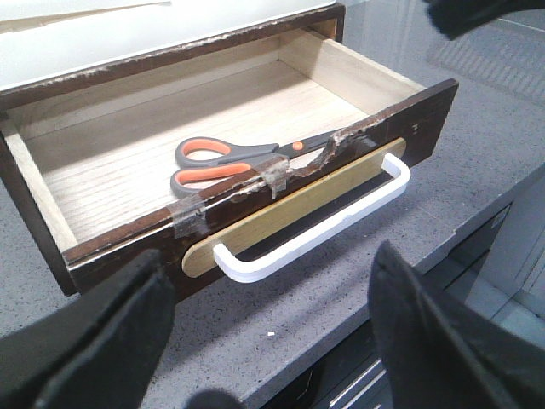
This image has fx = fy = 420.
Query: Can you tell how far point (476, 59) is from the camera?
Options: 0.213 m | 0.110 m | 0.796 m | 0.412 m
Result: 0.796 m
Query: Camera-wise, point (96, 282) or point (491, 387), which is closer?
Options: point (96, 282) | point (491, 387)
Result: point (491, 387)
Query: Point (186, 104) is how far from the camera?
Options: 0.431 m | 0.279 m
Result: 0.431 m
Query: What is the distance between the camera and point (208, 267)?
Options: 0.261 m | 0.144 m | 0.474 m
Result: 0.261 m
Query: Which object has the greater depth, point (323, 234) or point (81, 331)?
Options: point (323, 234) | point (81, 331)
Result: point (323, 234)
